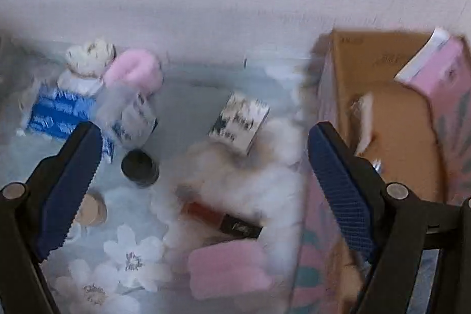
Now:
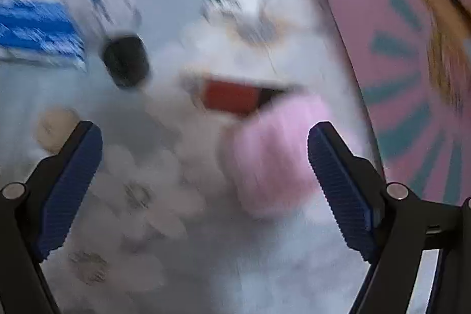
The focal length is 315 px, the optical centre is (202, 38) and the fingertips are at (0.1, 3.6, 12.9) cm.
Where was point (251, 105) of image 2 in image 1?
[218, 224]
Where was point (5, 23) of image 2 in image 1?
[50, 115]
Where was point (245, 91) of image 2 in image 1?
[218, 213]
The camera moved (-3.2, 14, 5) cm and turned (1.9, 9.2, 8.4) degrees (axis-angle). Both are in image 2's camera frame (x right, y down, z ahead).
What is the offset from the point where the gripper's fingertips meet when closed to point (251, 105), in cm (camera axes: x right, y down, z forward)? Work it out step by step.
In image 1: (218, 224)
Lens distortion: too large to triangulate
Depth by eye: about 20.6 cm
Right of the camera: about 3.3 cm
Down from the camera: about 4.5 cm
From the fingertips = (right, down, depth) - fingertips = (3.3, 4.5, 20.6) - (0.1, 3.6, 12.9) = (3.2, 0.9, 7.7) cm
If I closed now, would that point be between the fingertips? no
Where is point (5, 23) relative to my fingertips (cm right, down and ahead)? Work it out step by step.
In image 1: (50, 115)
Lens distortion: too large to triangulate
Depth by eye: about 23.8 cm
Right of the camera: about -17.3 cm
Down from the camera: about -1.3 cm
From the fingertips = (right, down, depth) - fingertips = (-17.3, -1.3, 23.8) - (0.1, 3.6, 12.9) = (-17.4, -4.9, 10.9) cm
If I closed now, would that point be between the fingertips? no
